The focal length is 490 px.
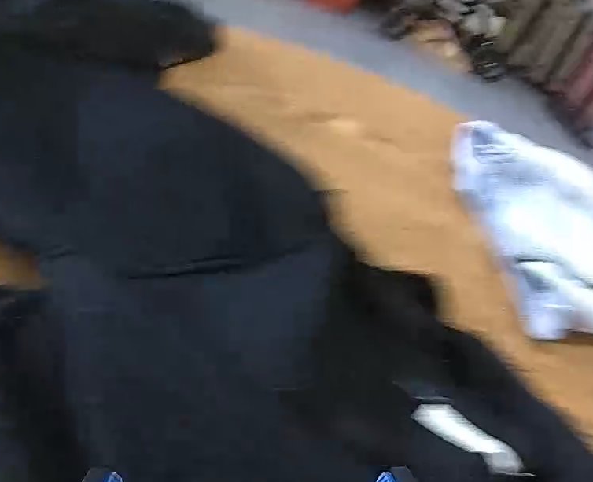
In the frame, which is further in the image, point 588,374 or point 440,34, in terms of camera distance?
point 440,34

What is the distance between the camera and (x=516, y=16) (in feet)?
7.278

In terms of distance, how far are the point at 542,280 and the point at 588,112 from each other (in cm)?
264.8

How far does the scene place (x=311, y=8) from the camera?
1918 millimetres

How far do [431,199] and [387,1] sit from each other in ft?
6.172

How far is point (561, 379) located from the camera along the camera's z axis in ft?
1.296

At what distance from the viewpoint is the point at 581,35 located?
224.5 cm

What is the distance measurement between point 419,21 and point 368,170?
191.5 cm

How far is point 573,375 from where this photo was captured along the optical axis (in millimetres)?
406

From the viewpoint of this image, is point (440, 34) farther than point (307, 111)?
Yes

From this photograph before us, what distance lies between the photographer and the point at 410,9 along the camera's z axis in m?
1.968

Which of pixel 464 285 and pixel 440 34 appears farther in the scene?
pixel 440 34

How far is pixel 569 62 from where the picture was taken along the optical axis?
238.6 cm

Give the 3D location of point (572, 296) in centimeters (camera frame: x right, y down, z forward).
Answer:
(26.0, 3.8, 40.7)

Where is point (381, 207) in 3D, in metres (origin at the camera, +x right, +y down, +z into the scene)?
(0.077, -0.032, 0.443)

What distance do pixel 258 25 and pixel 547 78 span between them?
5.921 feet

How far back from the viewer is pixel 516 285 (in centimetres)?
42.8
